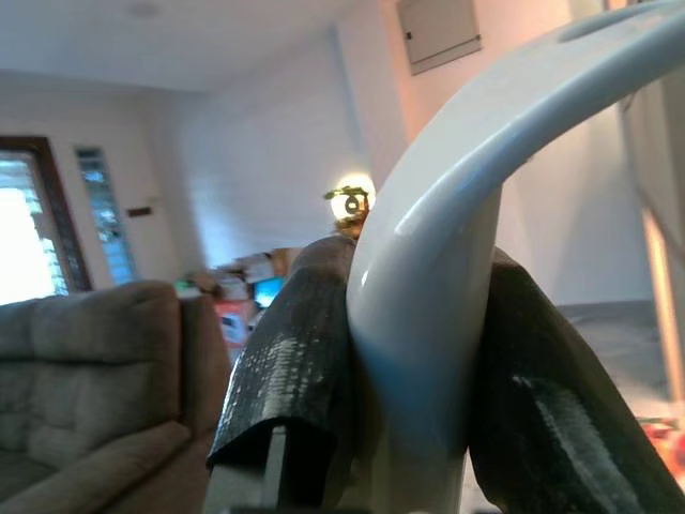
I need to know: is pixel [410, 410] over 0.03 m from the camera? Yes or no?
Yes
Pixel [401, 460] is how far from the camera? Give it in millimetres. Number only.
68
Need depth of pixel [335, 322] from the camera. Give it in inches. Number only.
2.5
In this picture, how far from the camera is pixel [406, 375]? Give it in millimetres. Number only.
61
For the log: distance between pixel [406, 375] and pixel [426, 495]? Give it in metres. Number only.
0.026
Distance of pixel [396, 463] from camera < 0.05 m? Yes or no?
No
